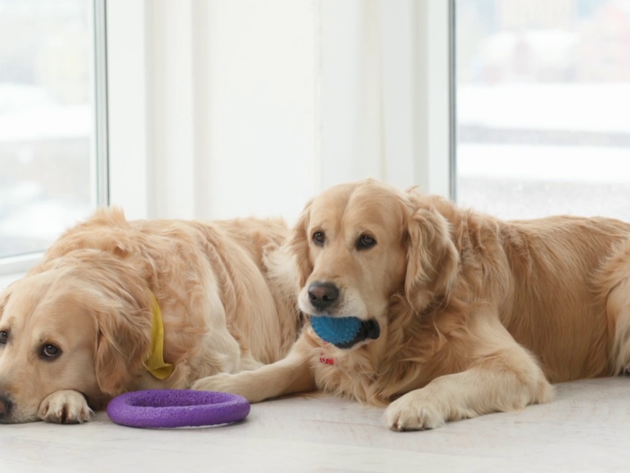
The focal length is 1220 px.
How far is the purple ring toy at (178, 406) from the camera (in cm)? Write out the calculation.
Edge pixels: (106, 408), (251, 408)
Real size ≈ 32.5 cm
Size in the image = 251 - 106 = 145 px
Depth = focal length * real size / size in the image = 1220 * 32.5 / 145 = 273.4 cm
